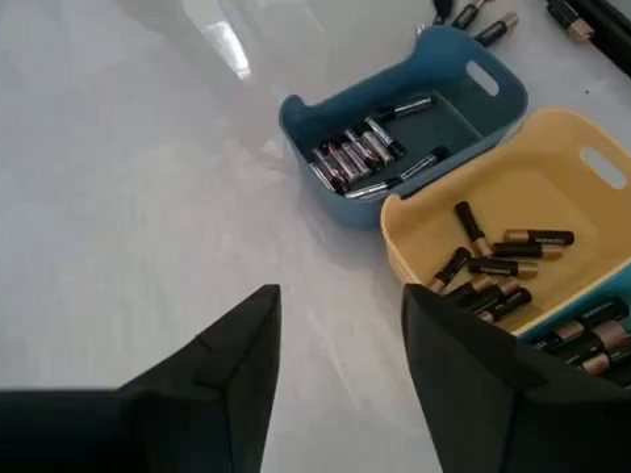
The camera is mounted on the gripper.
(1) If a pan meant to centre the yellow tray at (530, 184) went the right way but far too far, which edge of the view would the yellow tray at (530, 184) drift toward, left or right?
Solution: left
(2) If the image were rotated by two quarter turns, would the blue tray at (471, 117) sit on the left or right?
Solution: left
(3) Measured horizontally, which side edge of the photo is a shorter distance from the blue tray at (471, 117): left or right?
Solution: right
